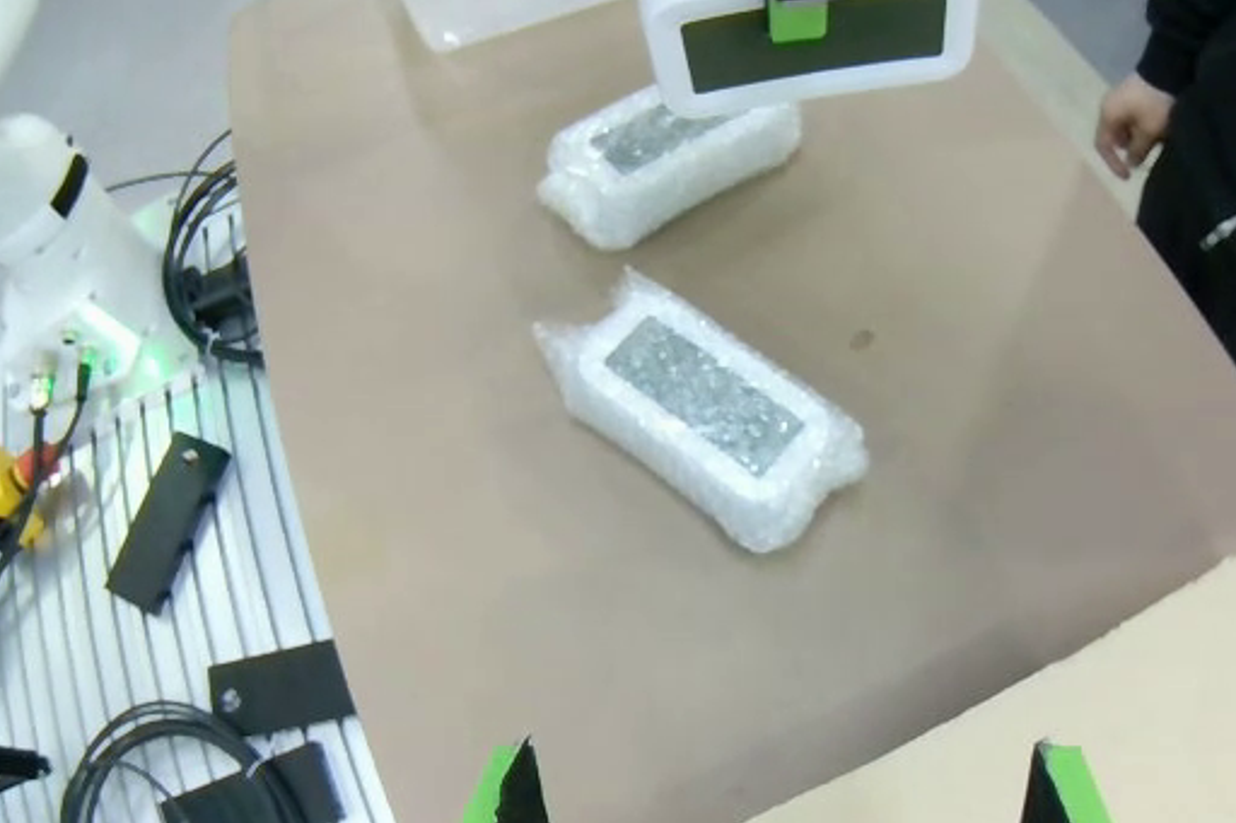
Cutting away the image from the bottom up, is the wrapped clocks gone before the held clock?
[A] no
[B] yes
[B] yes
If they were matching objects, which would take up fewer pixels in this wrist-camera shot, the wrapped clocks or the held clock?
[A] the wrapped clocks
[B] the held clock
[A] the wrapped clocks
Suppose a cable pulls the wrapped clocks and the held clock toward the lens at the same speed. Does the wrapped clocks arrive first?
[A] yes
[B] no
[B] no
